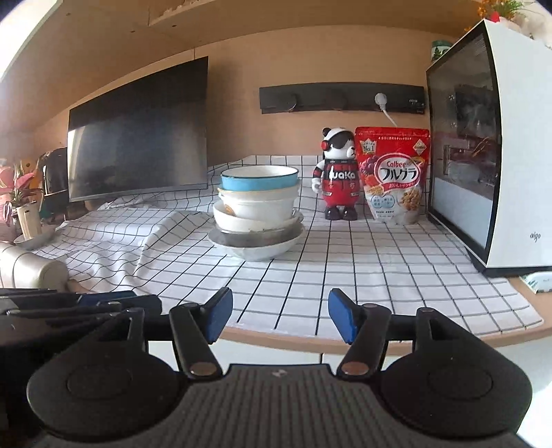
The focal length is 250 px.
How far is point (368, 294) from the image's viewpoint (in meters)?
0.337

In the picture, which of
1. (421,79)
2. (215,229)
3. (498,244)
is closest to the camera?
(498,244)

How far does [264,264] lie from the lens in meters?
0.442

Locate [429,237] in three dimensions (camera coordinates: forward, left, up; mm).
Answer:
(513, -339, -12)

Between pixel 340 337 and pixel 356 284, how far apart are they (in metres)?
0.118

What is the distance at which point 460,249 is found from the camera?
17.35 inches

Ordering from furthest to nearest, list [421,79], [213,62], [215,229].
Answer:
[213,62], [421,79], [215,229]

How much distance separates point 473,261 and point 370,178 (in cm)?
32.6

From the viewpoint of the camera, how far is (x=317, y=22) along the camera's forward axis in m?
0.576

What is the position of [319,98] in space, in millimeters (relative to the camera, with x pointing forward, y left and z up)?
(673, -117, 393)

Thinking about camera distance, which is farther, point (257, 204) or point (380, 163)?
point (380, 163)

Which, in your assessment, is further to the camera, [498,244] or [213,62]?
[213,62]

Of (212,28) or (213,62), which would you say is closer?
(212,28)

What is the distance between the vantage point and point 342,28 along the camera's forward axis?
58.6cm

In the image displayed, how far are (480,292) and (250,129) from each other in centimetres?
74.4

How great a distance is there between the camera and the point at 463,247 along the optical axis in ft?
1.468

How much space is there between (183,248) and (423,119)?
741 millimetres

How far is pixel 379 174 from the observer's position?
0.593 meters

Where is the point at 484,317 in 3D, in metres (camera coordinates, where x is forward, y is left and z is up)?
(0.244, -0.270, -0.111)

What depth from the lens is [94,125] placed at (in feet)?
2.500

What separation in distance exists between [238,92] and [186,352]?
0.838m

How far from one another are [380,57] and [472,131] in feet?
1.353

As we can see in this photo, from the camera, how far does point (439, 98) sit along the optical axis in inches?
19.11
